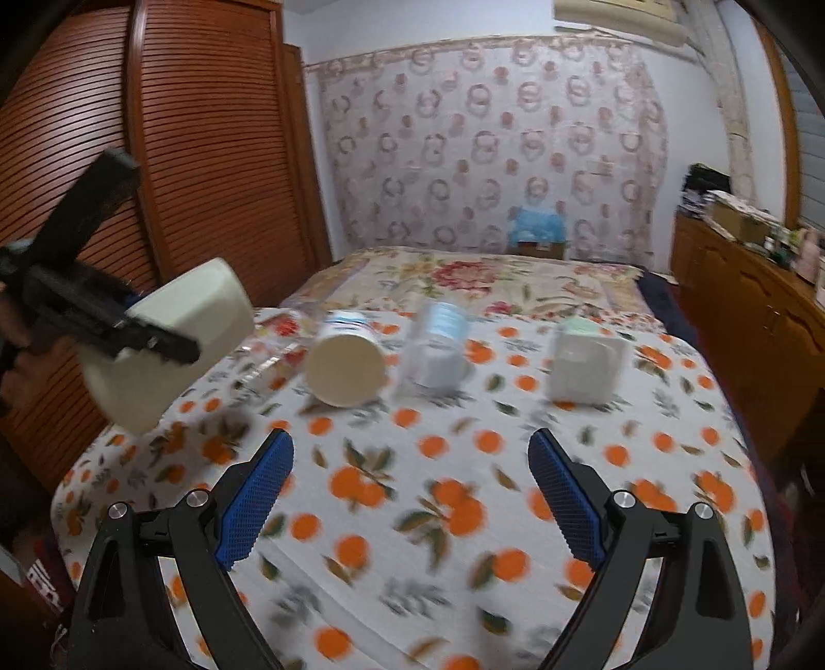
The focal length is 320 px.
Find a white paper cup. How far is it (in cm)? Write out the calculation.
Position in the image: (345, 368)
Edges: (313, 344), (384, 377)
Apparent size = √((384 − 313)² + (377 − 344)²) = 78 px
Actual size ≈ 6.4 cm
Depth = focal length × actual size ÷ apparent size = 320 × 6.4 ÷ 78 = 26.3 cm
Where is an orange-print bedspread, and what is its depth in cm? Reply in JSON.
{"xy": [411, 538], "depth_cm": 16.7}
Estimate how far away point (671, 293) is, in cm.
92.7
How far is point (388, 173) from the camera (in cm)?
195.8
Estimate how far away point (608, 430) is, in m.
0.210
